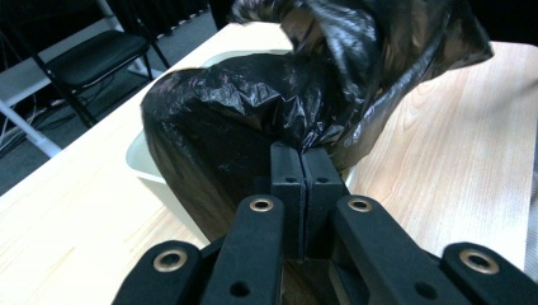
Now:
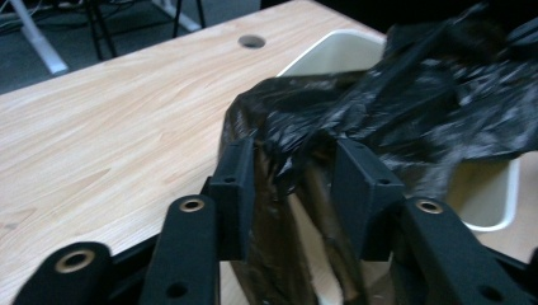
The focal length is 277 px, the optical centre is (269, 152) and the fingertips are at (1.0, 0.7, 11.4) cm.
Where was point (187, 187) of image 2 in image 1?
[143, 240]
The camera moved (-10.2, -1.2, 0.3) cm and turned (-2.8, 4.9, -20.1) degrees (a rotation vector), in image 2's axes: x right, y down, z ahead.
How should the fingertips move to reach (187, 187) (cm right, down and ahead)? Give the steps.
Match in image 1: (143, 240)
Lens distortion: small
Without the rotation = (143, 240) rotated by (2.8, -4.9, 20.1) degrees = (94, 175)
Disparity in x = 94 - 187 = -93 px
Pixels from centre = 94 - 269 = -175 px
Depth = (focal length * move right - pixels from centre * move ahead) / disparity = (277 * (-10.2) - (-175) * 0.3) / (-93) = (-2825.4 - (-52.5)) / (-93) = -2772.9 / (-93) = 29.8 cm
Right of the camera = (x - centre x) * depth / focal length = (187 - 269) * 29.8 / 277 = -8.8 cm
Down from the camera = (y - centre y) * depth / focal length = (187 - 152) * 29.8 / 277 = 3.8 cm
Offset = (right, down, depth) - fingertips = (-8.8, 3.8, 29.8) - (1.0, 0.7, 11.4) = (-9.8, 3.1, 18.4) cm
Is that point where the fingertips would close? no
